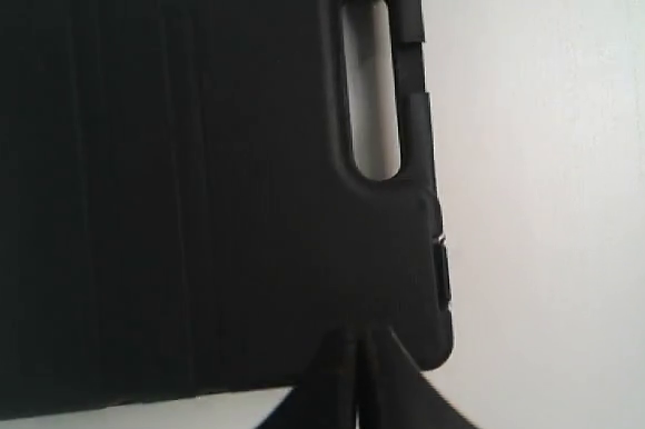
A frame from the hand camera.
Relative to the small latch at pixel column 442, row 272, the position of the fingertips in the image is lower.
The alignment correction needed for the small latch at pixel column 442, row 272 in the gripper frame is 3.6 cm right and 2.3 cm down.
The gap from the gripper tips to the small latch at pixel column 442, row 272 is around 12.1 cm.
